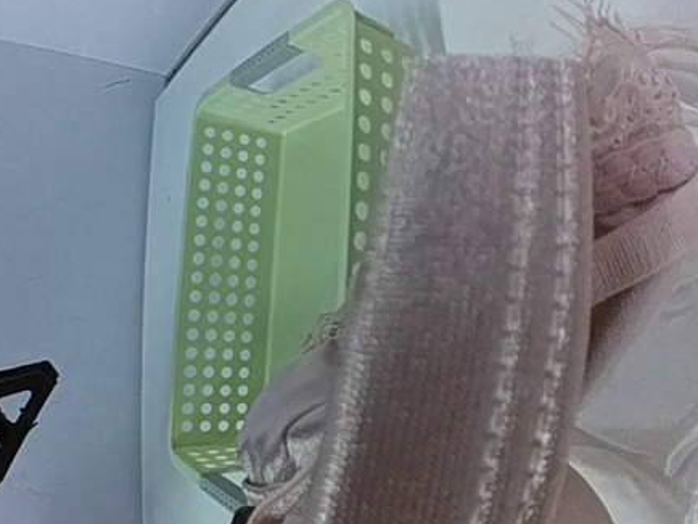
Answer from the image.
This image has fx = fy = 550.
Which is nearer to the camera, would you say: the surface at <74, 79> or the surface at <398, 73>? The surface at <398, 73>
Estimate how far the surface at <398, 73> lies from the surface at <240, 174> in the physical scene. 0.196 m
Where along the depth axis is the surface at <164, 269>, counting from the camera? 0.690 m
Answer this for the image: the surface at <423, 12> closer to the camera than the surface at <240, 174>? Yep
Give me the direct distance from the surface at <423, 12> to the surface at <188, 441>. 0.361 m
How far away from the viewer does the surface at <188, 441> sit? 0.405 m
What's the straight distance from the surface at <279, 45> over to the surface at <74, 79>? 0.587 m
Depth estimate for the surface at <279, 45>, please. 0.323 m
